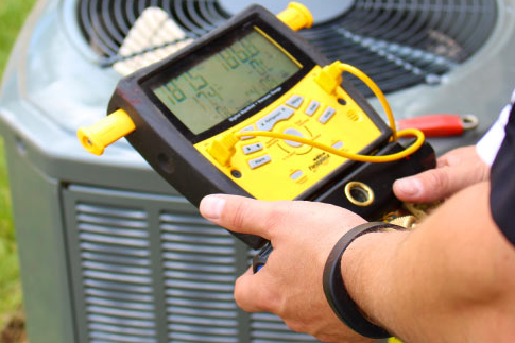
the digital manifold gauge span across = 151 mm.
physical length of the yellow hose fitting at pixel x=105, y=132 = 31 mm.
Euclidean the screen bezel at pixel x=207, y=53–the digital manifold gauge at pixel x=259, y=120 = 56 mm.
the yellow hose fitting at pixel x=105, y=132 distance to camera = 673 mm.
